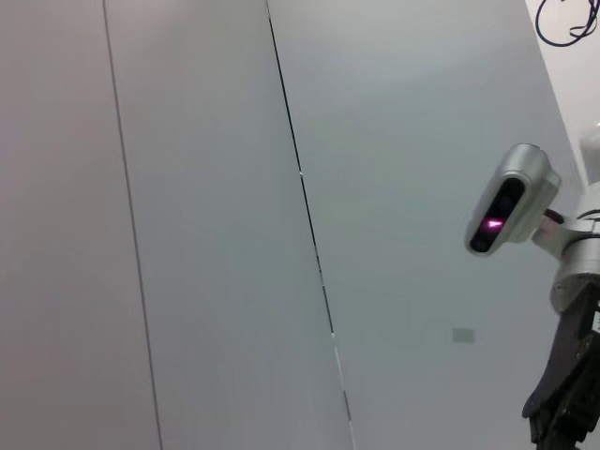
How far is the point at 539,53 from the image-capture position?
32.01 inches

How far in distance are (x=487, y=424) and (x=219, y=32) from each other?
694 mm

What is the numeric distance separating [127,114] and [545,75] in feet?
1.873

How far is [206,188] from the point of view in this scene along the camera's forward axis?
74.5 cm

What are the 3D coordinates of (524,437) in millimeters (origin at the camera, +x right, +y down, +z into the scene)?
(317, 289, 793)

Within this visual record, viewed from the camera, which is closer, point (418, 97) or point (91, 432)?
point (91, 432)

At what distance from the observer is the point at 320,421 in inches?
33.07

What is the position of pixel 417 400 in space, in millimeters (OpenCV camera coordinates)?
(185, 260, 861)

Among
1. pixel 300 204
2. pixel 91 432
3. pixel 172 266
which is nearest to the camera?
pixel 91 432

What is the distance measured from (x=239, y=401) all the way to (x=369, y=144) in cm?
44.6

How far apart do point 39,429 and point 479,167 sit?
65.7 centimetres

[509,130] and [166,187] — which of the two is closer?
[166,187]

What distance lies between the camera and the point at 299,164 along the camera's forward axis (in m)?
0.955

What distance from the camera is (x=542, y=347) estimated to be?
31.35 inches

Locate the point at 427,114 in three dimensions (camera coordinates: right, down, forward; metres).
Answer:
(0.204, -0.172, 0.874)

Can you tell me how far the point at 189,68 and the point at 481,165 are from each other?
438mm

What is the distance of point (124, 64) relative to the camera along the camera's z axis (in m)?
0.672

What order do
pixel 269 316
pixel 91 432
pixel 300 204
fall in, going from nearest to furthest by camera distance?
pixel 91 432 < pixel 269 316 < pixel 300 204

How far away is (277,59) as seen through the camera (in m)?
0.987

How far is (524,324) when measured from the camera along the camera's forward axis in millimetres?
807

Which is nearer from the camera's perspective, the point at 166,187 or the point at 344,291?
the point at 166,187

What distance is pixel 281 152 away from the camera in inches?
36.66

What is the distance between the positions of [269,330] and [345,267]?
0.193 metres
